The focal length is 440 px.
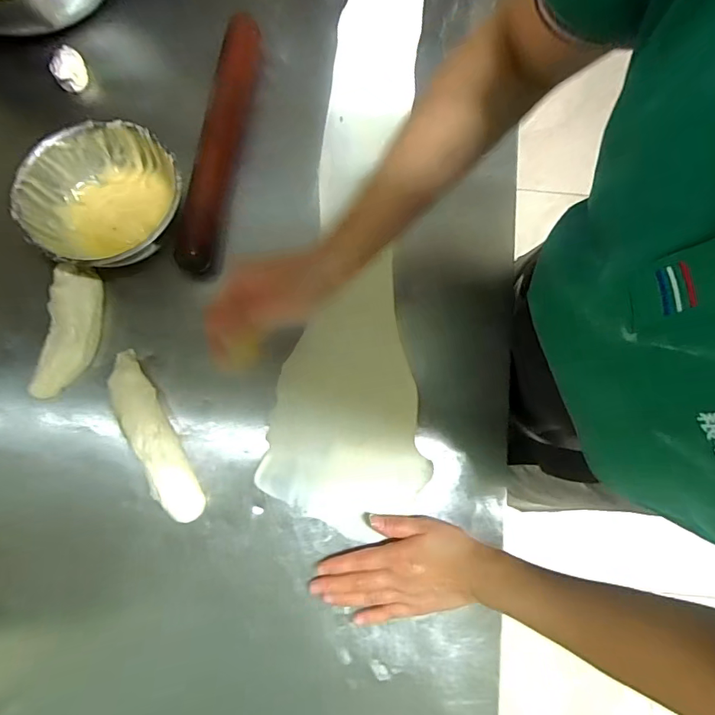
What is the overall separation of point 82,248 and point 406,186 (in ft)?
1.204

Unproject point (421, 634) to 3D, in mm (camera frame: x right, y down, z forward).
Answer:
(65, 281, 448)

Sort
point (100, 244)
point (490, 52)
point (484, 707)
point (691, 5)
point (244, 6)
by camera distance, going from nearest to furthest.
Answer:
point (691, 5) < point (490, 52) < point (484, 707) < point (100, 244) < point (244, 6)

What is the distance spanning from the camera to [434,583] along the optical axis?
42.1 cm

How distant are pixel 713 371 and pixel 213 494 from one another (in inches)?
17.46

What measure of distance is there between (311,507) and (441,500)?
5.49 inches

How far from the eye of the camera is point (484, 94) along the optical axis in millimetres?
338

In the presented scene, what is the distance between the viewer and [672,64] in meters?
0.192

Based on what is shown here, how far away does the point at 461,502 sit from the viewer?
470mm

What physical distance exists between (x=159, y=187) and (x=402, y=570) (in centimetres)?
48.5

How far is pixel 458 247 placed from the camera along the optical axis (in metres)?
0.564

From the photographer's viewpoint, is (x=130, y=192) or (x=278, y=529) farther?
(x=130, y=192)

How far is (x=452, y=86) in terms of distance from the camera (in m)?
0.338

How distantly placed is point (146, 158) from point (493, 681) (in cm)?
66.7

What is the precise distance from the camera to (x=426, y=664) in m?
0.446

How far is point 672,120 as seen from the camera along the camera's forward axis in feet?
0.620

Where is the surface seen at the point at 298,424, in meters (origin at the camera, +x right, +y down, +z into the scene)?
(-0.065, 0.074, 0.484)

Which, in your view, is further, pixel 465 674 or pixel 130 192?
pixel 130 192

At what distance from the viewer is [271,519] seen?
46.5 centimetres

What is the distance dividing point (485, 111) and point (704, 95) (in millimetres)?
198

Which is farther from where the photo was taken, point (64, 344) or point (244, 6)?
point (244, 6)

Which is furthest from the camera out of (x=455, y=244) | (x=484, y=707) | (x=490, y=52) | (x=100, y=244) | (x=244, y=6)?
(x=244, y=6)

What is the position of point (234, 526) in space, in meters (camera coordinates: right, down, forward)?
(-0.130, 0.178, 0.465)
